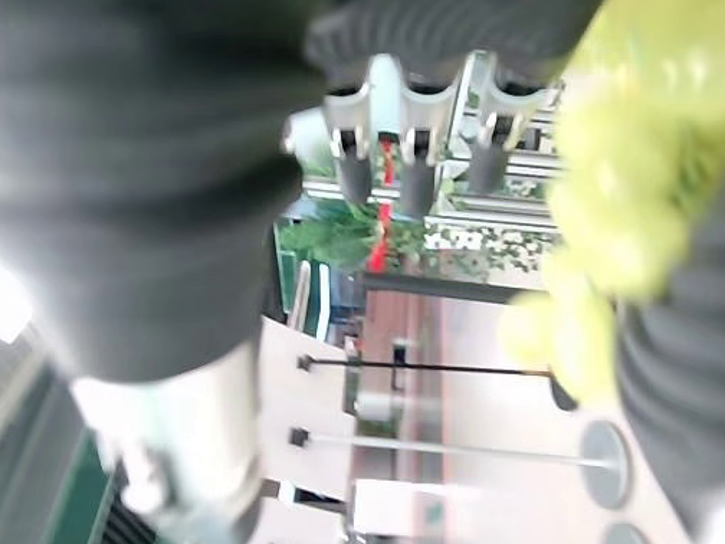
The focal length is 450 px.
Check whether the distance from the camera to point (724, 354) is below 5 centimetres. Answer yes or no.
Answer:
No
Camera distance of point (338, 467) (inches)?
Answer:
45.0 inches
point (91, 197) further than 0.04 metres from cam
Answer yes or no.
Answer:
Yes
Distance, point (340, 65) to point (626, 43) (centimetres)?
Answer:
7.2 centimetres
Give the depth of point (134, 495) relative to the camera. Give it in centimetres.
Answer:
11.7 centimetres
